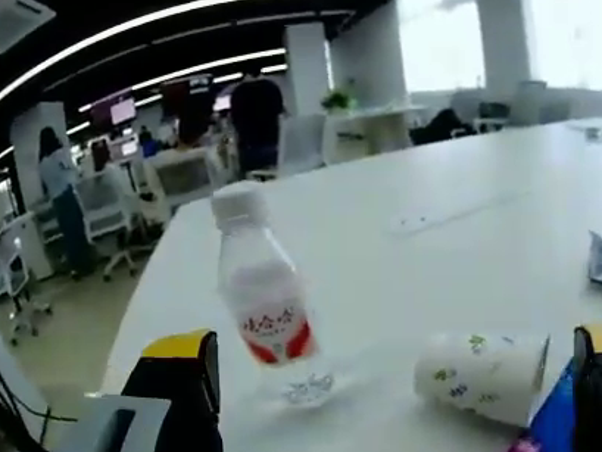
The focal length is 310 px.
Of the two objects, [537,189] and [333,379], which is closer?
[333,379]

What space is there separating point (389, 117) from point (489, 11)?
1.659 meters

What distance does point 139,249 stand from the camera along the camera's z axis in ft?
8.747

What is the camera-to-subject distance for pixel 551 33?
5.432ft

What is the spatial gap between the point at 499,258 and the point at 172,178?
7.027 feet

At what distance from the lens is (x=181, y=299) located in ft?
1.424

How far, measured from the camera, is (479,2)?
90.19 inches

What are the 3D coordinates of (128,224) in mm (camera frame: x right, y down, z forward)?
(-1537, 19, 2453)

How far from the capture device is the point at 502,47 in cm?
227.4

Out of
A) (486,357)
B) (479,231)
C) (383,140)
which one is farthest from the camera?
(383,140)

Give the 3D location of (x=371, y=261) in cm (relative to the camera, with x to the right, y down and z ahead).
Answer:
(9.5, 4.9, 41.8)

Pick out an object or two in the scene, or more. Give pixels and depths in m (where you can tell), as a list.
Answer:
- paper cup (480, 376): 0.144 m
- clear water bottle (259, 309)
- white table (384, 265): 0.400 m
- thin white strip (436, 217): 0.492 m

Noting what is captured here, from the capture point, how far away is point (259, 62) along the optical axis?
5.310 m

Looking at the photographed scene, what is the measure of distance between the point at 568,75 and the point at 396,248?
2.700 meters

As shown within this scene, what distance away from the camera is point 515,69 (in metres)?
2.224

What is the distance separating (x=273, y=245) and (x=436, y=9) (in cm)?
424.2

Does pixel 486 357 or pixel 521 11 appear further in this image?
pixel 521 11

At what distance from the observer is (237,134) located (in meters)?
2.533
